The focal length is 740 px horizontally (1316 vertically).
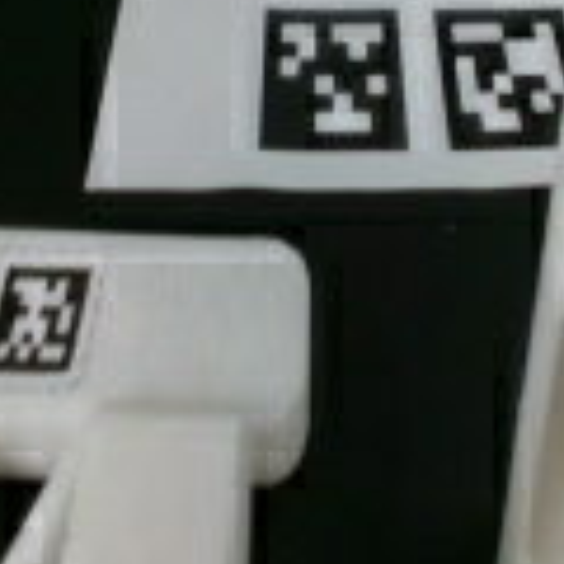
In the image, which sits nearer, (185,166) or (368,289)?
(368,289)

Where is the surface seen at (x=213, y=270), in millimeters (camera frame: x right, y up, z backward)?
(-17, 2, -185)

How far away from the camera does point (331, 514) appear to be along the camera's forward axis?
0.579 feet

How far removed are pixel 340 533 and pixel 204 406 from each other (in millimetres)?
36

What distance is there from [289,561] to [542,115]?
0.128 meters

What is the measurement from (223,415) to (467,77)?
0.129 meters

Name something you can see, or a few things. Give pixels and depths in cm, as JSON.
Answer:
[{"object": "tagged panel", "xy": [54, 340], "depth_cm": 17.9}]

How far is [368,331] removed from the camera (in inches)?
7.93

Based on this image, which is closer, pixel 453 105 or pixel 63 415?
pixel 63 415

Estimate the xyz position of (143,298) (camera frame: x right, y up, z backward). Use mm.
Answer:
(-33, -2, -183)

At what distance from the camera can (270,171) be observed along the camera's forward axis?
0.765ft

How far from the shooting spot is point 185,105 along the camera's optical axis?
0.250 metres

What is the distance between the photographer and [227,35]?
26.7 centimetres

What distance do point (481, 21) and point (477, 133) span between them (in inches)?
1.54

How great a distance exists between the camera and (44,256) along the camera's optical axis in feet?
0.625

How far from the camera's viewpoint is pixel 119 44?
26.7cm

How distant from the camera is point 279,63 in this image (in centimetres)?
25.8

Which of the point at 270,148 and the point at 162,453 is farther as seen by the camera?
the point at 270,148
